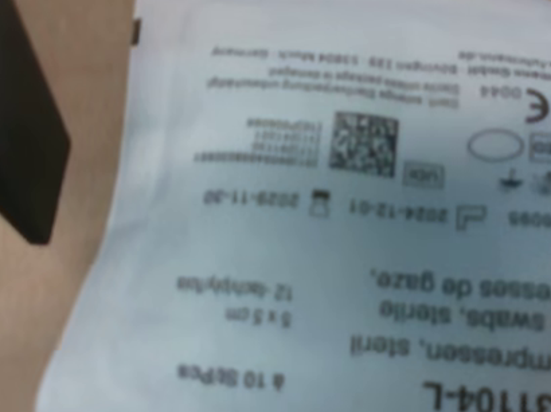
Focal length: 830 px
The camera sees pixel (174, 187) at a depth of 10.0 centimetres.
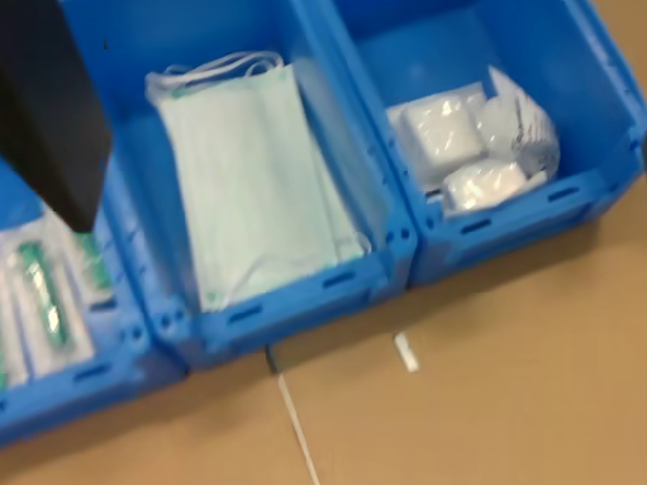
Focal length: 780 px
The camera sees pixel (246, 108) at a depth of 55.6 centimetres.
